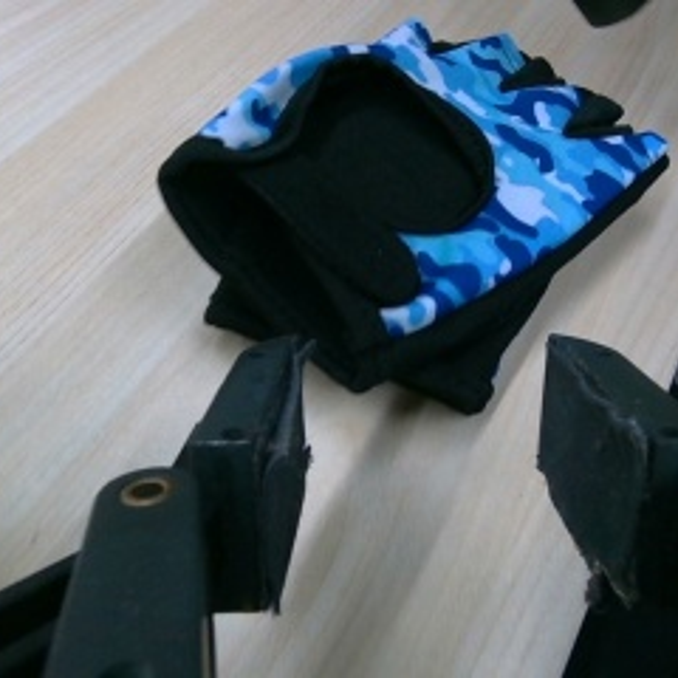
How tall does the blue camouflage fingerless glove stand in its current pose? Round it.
The blue camouflage fingerless glove stands 4 cm high.
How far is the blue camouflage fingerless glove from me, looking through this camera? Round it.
The camera sees the blue camouflage fingerless glove at a depth of 15 cm.
